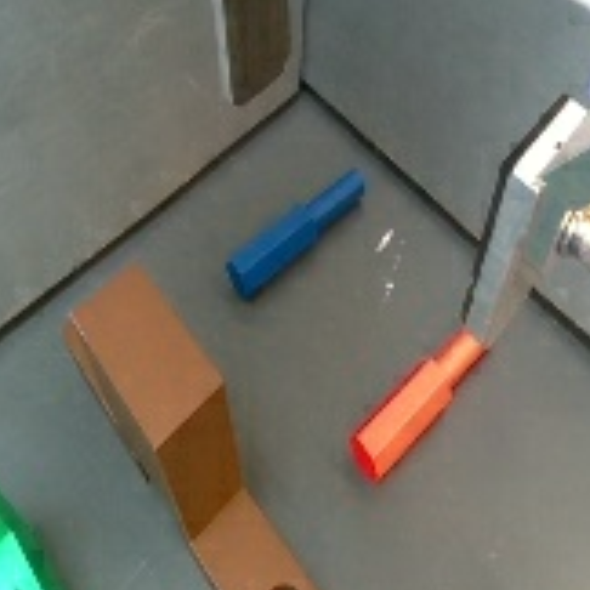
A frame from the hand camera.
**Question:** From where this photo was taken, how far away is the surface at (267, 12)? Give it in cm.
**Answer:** Roughly 16.4 centimetres.

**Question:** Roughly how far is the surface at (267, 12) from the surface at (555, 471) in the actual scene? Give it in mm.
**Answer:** About 235 millimetres apart.

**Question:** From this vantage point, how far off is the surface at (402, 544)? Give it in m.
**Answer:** It's roughly 0.281 metres from the lens.

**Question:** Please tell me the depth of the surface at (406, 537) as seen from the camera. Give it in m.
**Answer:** The surface at (406, 537) sits about 0.282 metres away.

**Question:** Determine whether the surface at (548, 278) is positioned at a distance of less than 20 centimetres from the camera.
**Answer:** no

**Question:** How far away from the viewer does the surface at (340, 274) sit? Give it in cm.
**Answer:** Its depth is about 36.0 centimetres.

